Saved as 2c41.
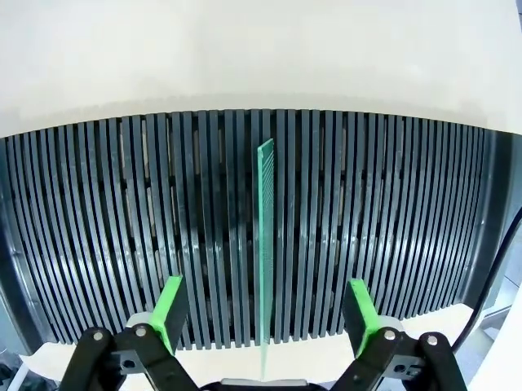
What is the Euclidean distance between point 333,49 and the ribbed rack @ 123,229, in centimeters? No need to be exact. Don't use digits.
nineteen centimetres
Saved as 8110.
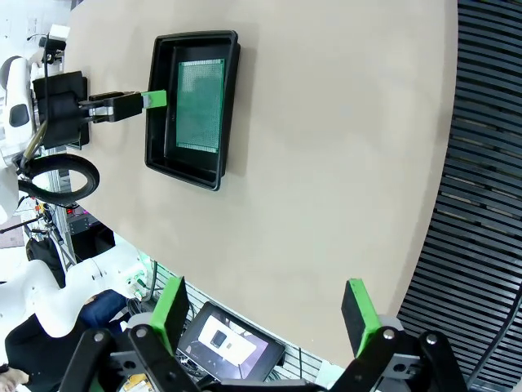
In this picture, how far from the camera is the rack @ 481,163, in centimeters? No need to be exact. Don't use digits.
eighteen centimetres
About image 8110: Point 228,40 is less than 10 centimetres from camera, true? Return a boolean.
false
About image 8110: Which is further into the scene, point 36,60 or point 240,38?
point 36,60
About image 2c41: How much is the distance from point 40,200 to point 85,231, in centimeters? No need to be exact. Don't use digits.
four centimetres
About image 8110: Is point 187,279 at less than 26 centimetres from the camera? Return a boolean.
false
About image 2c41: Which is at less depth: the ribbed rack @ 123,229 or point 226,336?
the ribbed rack @ 123,229
